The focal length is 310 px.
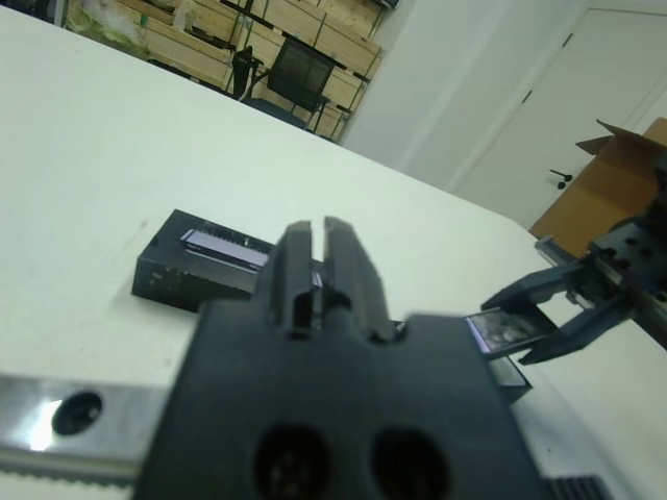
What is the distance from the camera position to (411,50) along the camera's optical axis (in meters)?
2.39

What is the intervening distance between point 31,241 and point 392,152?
293.8cm

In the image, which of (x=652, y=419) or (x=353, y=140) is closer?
(x=652, y=419)

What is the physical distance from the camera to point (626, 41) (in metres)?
1.89

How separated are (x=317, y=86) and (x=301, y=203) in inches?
90.77

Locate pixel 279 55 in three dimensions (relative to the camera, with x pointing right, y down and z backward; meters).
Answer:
(-0.255, -1.413, -2.215)

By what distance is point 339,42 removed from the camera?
2359mm

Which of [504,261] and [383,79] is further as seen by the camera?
[383,79]

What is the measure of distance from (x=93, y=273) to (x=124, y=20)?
2.44m

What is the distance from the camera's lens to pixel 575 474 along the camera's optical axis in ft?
0.63

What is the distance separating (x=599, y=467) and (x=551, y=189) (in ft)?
8.00

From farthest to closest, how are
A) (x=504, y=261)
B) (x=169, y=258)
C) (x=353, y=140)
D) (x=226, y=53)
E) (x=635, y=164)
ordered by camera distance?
(x=353, y=140), (x=226, y=53), (x=635, y=164), (x=504, y=261), (x=169, y=258)

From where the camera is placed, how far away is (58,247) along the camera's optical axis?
0.527 feet

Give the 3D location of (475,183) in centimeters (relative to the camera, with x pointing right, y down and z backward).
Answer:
(143.2, -60.4, -274.4)

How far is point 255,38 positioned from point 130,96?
7.539ft

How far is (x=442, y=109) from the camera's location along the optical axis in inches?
103.91

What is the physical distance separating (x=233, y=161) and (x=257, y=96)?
94.29 inches

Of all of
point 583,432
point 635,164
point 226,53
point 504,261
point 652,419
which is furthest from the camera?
point 226,53

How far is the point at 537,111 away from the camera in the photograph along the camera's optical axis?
2399 mm

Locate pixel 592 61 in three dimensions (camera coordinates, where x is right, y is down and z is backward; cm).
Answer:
(194.5, -133.1, -208.4)

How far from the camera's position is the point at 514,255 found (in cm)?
57.4

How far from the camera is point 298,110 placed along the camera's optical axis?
8.232 ft
